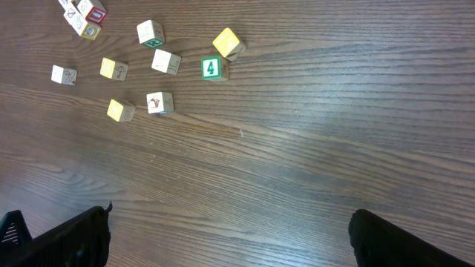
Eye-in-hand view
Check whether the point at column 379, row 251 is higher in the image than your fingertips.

No.

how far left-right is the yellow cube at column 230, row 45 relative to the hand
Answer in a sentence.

I'd say 0.9 cm to the left.

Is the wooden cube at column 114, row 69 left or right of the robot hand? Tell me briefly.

Easy: left.

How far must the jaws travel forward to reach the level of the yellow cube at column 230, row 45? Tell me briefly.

Around 27.2 cm to go.

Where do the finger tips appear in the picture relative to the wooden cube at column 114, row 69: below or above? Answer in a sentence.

In the picture, the finger tips are below the wooden cube at column 114, row 69.

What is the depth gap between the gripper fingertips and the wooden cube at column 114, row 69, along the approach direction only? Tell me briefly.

34.5 cm along the approach axis.

